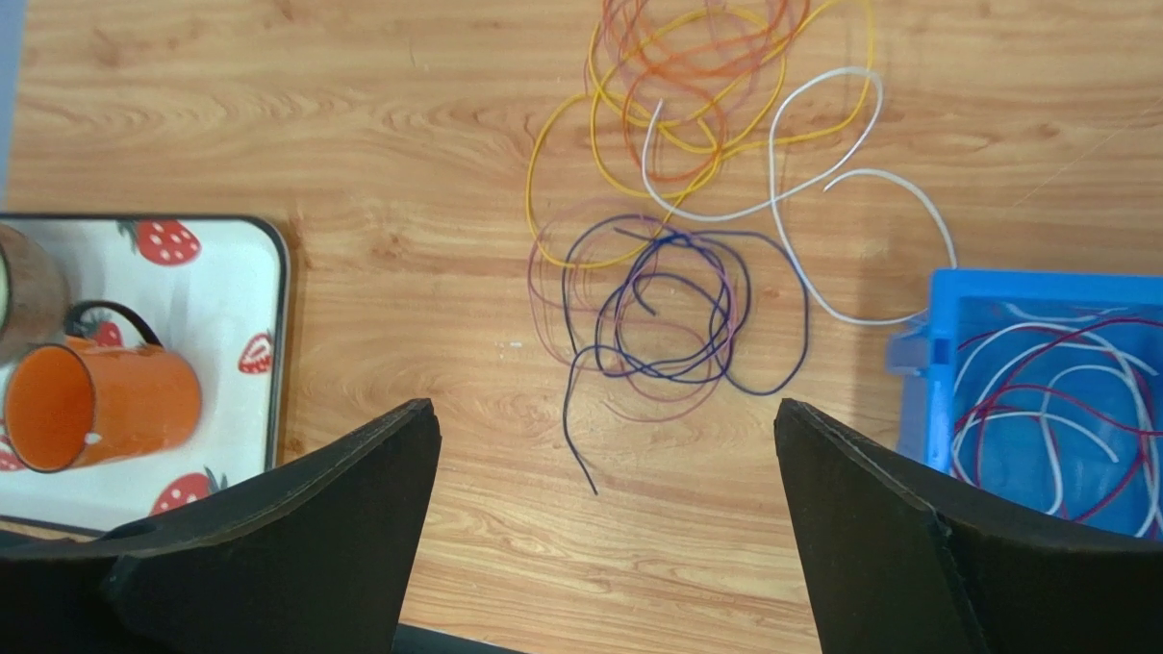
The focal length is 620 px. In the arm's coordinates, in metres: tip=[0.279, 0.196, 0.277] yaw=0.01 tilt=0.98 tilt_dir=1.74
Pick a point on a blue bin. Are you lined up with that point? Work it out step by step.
Blue bin: pixel (985, 299)
Going straight down, the gripper lands at: (709, 401)
Offset right in the image ≈ 0.134 m
Offset up in the image ≈ 0.046 m
Image right, in the arm's axes = (cos(yaw), sin(yaw)) = (cos(0.01), sin(0.01)) = (1.000, 0.010)
Image up, in the arm's axes = (-sin(yaw), cos(yaw)) = (-0.010, 1.000)
Move = offset right × image right + offset up × image up = 0.134 × (1.000, 0.010) + 0.046 × (-0.010, 1.000) = (0.134, 0.047) m
Goal = tip + move = (0.279, 0.196) + (0.134, 0.047) = (0.413, 0.243) m
Length of the move = √(0.134² + 0.047²) = 0.142 m
Lined up (within 0.02 m)? 0.142 ≥ 0.02, so no
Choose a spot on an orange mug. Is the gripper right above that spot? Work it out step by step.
Orange mug: pixel (100, 400)
Going straight down, the gripper lands at: (709, 401)
Offset right in the image ≈ -0.400 m
Offset up in the image ≈ 0.005 m
Image right, in the arm's axes = (cos(yaw), sin(yaw)) = (cos(0.01), sin(0.01)) = (1.000, 0.010)
Image up, in the arm's axes = (-sin(yaw), cos(yaw)) = (-0.010, 1.000)
Move = offset right × image right + offset up × image up = -0.400 × (1.000, 0.010) + 0.005 × (-0.010, 1.000) = (-0.400, 0.001) m
Goal = tip + move = (0.279, 0.196) + (-0.400, 0.001) = (-0.121, 0.197) m
Length of the move = √((-0.400)² + 0.001²) = 0.400 m
Lined up (within 0.02 m)? 0.400 ≥ 0.02, so no
